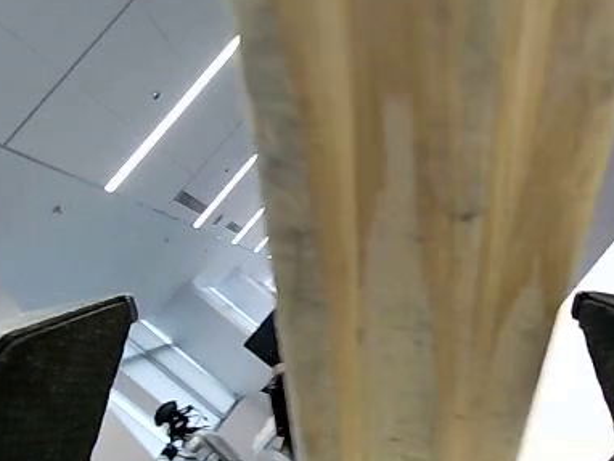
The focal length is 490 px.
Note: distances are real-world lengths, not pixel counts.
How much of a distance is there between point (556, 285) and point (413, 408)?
0.114 feet

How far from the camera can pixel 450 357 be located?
0.266 ft

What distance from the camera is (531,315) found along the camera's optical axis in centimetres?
8.6

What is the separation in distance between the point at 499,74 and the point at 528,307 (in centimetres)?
4.2

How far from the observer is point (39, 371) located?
74 mm

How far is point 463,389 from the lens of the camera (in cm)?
8.6

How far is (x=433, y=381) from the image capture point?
0.261 ft

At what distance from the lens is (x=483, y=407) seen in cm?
9.0

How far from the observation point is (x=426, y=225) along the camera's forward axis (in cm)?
7.5

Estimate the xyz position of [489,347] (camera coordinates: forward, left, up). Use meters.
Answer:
(0.085, -0.033, -0.021)

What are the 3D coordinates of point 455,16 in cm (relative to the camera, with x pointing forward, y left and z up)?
(6.3, -1.9, 2.7)

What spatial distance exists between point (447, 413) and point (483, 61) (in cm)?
5.8

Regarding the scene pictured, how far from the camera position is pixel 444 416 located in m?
0.083

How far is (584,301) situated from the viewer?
0.289 ft

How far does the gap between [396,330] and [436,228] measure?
17 mm

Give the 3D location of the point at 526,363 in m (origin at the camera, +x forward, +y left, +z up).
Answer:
(0.090, -0.043, -0.026)
